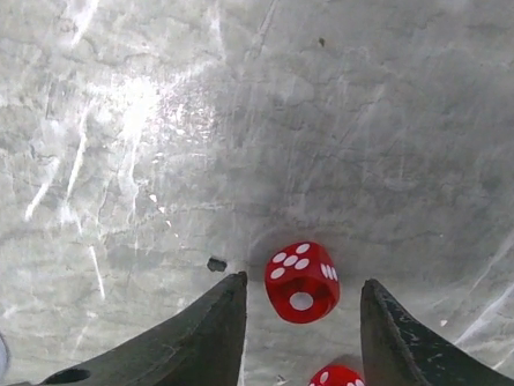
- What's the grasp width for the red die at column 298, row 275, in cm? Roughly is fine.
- Something like 2cm.
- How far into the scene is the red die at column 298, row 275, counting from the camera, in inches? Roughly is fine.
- It's 6in away.
